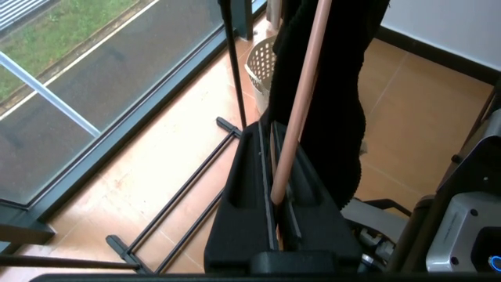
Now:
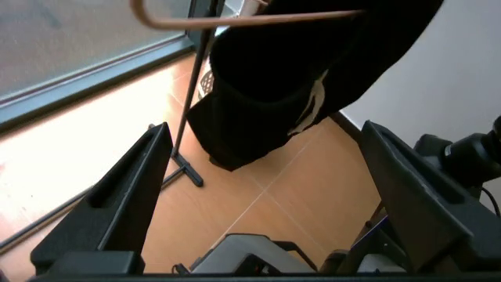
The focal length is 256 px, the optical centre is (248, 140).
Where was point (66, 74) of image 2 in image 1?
[140, 97]
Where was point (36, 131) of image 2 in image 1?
[133, 150]
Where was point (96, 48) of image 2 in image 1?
[155, 65]
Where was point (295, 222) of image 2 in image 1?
[390, 177]
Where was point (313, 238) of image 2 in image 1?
[417, 191]
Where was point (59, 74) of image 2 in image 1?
[135, 98]
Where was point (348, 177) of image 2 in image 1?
[449, 112]
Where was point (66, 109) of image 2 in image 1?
[149, 125]
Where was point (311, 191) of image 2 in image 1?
[403, 140]
